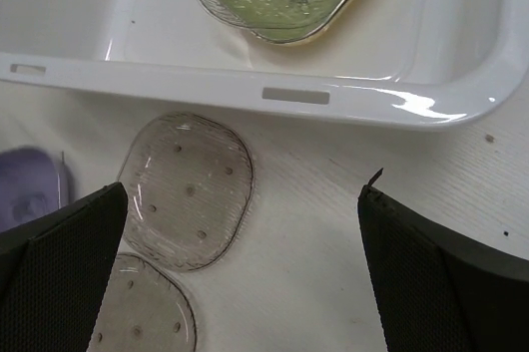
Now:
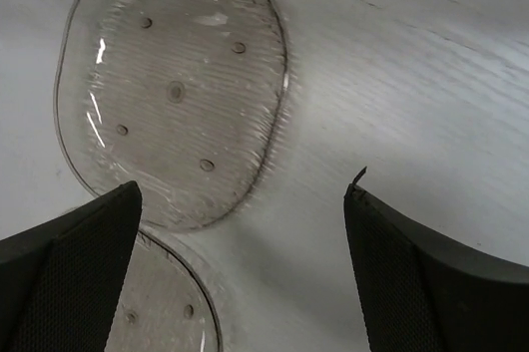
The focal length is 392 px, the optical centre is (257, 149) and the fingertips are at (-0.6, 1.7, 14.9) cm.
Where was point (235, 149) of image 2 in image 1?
[219, 227]
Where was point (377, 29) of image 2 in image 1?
[300, 171]
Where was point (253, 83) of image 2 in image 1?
[234, 191]
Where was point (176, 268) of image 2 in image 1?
[173, 298]
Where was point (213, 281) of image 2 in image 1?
[194, 307]
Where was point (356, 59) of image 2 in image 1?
[289, 185]
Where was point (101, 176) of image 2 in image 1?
[135, 235]
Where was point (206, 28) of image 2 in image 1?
[211, 157]
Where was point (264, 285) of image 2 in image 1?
[226, 311]
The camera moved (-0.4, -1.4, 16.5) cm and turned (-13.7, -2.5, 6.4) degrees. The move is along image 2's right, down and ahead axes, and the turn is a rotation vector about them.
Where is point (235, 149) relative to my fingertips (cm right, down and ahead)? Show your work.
In image 1: (219, 227)
Lens distortion: small, but the parallax is too slight for a reliable depth
Estimated depth ≈ 20.9 cm
Right of the camera = (x − centre x) × depth / focal length = (235 − 257) × 20.9 / 392 = -1.2 cm
Down from the camera = (y − centre y) × depth / focal length = (149 − 149) × 20.9 / 392 = 0.0 cm
From the fingertips = (right, down, depth) − fingertips = (-1.2, 0.0, 20.9) − (-0.6, 1.7, 14.9) = (-0.6, -1.7, 6.0) cm
Between the fingers? no
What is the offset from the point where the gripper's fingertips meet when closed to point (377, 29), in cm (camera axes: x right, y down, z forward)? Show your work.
In image 1: (300, 171)
Lens distortion: small
Corrected for the turn = (300, 171) rotated by (13.7, 2.5, -6.4) degrees = (315, 70)
Parallax in x = 315 − 377 = -62 px
Pixels from centre = 315 − 257 = 58 px
Depth = (focal length × move right − pixels from centre × move ahead) / parallax = (392 × (-0.4) − 58 × 16.5) / (-62) = (-156.8 − 957) / (-62) = -1113.8 / (-62) = 18.0 cm
Right of the camera = (x − centre x) × depth / focal length = (377 − 257) × 18.0 / 392 = 5.5 cm
Down from the camera = (y − centre y) × depth / focal length = (29 − 149) × 18.0 / 392 = -5.5 cm
From the fingertips = (right, down, depth) − fingertips = (5.5, -5.5, 18.0) − (-0.6, 1.7, 14.9) = (6.1, -7.2, 3.1) cm
Between the fingers? no
